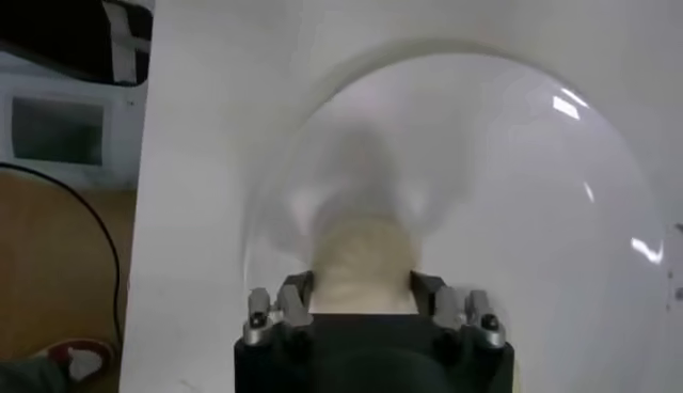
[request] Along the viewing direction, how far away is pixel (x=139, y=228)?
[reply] Roughly 24.4 cm.
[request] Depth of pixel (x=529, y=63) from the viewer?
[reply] Its depth is about 28.5 cm.
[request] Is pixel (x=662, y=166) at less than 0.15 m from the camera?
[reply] No.
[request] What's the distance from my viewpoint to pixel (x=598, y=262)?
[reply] Pixel (x=598, y=262) sits about 28.2 cm away.
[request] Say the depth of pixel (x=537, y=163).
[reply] Somewhere near 27.5 cm.
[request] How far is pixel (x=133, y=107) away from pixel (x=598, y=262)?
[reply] roughly 80.9 cm
